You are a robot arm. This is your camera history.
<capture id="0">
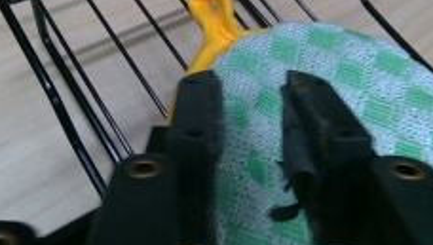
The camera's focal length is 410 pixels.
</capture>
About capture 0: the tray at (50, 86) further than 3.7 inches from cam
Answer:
Yes
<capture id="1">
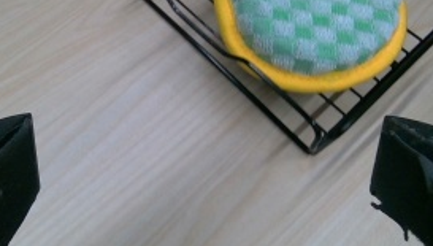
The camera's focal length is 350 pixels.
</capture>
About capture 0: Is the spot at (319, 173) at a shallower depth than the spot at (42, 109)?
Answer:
Yes
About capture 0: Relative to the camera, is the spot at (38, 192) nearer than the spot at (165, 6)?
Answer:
Yes
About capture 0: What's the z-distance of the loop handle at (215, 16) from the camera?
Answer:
Depth: 6.3 inches.
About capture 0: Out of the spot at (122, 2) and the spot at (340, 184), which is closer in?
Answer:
The spot at (340, 184).
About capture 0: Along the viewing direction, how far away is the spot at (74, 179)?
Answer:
I'd say 6.6 inches.
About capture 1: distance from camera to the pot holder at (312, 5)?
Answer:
The depth is 8.3 inches.
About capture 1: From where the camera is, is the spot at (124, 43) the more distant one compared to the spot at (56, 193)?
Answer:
Yes
